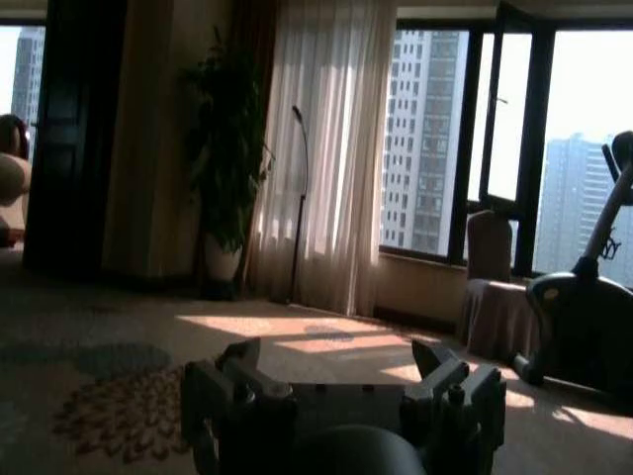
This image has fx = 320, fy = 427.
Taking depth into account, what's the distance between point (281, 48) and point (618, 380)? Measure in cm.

about 347 cm

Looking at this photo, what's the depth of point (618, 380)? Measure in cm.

about 190 cm

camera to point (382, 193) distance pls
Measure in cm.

about 324 cm

